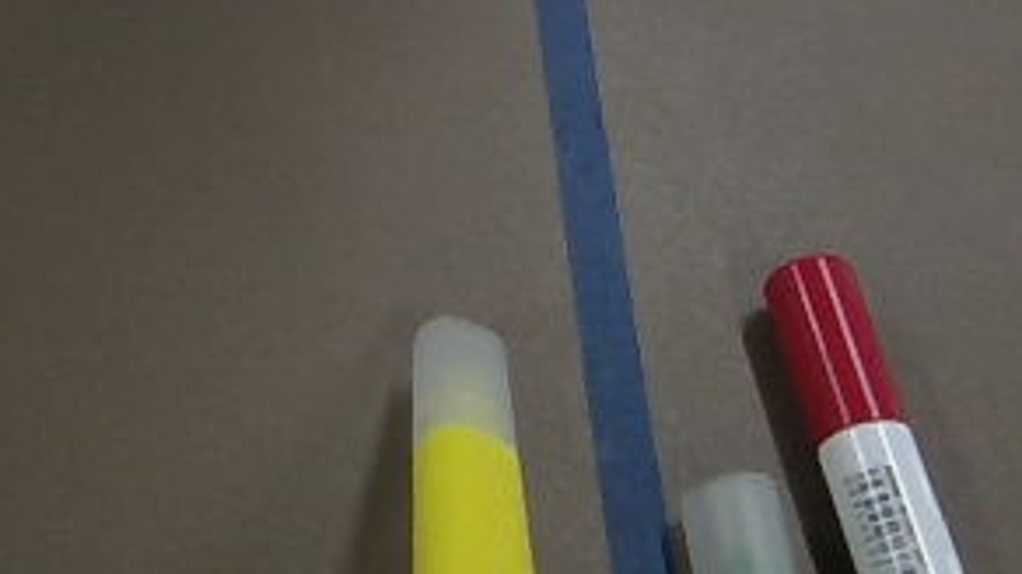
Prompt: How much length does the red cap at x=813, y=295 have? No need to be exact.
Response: 3 centimeters

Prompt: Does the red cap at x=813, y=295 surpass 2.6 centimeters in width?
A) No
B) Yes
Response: A

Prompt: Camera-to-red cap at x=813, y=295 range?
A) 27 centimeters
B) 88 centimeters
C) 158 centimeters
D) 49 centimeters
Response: A

